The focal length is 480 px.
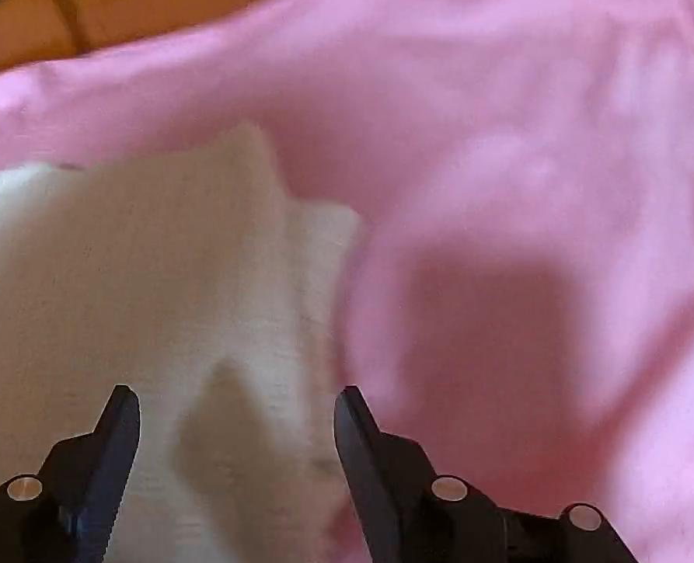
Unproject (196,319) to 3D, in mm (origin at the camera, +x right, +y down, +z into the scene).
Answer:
(-63, 16, 197)

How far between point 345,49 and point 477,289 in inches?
9.86

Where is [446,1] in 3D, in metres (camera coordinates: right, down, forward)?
(0.107, -0.258, 0.395)

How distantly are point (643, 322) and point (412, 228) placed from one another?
0.133 m

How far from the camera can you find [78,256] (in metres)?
0.224

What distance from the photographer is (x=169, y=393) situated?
0.175m

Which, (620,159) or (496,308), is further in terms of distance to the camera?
(620,159)

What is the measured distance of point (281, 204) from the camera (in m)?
0.243

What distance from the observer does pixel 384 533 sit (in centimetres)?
8.1

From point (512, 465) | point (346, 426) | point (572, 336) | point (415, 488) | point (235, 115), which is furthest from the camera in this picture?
point (235, 115)

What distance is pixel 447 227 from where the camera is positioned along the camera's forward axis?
0.254 meters

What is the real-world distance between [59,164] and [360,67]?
10.07 inches

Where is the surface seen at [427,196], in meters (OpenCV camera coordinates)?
(0.046, -0.047, 0.268)

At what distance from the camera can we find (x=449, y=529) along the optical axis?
0.074m

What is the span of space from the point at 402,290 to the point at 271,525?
123mm

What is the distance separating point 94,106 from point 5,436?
34.3 centimetres

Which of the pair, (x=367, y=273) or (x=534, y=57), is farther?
(x=534, y=57)

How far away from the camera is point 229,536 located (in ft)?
0.478

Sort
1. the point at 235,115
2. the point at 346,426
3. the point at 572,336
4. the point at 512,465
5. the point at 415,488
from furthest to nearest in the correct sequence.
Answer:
the point at 235,115
the point at 572,336
the point at 512,465
the point at 346,426
the point at 415,488

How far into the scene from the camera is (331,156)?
0.291m

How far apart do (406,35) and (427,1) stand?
0.057 meters

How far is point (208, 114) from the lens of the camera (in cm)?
34.4
